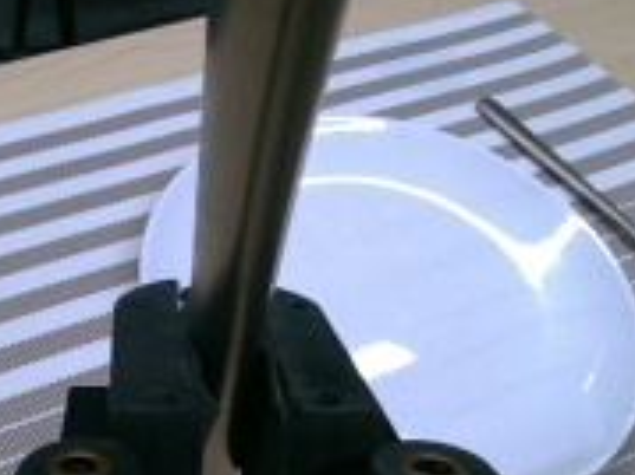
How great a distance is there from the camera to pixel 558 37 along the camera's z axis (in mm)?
500

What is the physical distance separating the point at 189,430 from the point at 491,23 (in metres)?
0.462

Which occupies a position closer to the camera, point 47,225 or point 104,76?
point 47,225

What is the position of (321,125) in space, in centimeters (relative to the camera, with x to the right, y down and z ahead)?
(0.0, -5.2, 38.2)

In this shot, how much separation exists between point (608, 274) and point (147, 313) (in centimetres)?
29.3

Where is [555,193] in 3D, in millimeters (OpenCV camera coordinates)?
(110, -20, 406)

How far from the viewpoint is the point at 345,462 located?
80mm

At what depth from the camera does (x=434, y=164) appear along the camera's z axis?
0.383m

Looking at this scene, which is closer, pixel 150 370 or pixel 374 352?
pixel 150 370

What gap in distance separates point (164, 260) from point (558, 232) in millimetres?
174

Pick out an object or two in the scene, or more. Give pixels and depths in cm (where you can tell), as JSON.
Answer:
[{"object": "silver table knife", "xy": [267, 83]}, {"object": "white plate", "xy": [441, 295], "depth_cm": 34.0}]

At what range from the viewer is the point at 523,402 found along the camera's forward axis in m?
0.311

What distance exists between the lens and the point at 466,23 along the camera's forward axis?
49.5cm

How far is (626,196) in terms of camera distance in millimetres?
414

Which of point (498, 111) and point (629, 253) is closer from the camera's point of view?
point (629, 253)

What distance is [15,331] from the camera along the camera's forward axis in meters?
0.289

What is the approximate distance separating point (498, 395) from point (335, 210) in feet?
0.350

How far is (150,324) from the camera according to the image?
92 mm
